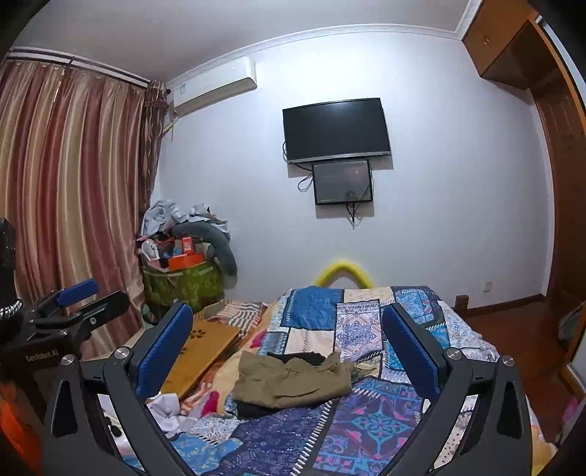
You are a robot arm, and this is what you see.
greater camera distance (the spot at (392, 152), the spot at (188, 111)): The spot at (188, 111).
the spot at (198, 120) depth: 1.77 m.
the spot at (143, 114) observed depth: 1.63 m.
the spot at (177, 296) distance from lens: 1.55 m.
